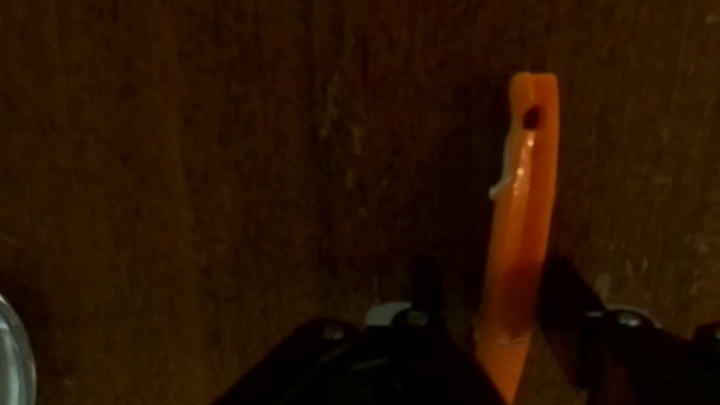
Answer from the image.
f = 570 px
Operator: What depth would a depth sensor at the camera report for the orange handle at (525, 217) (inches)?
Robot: Approximately 6.1 inches.
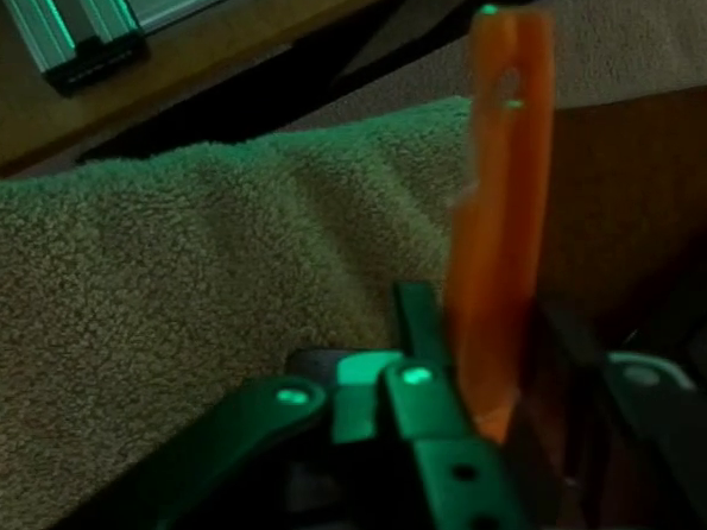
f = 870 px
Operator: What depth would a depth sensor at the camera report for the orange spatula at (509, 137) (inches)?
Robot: Approximately 6.0 inches.
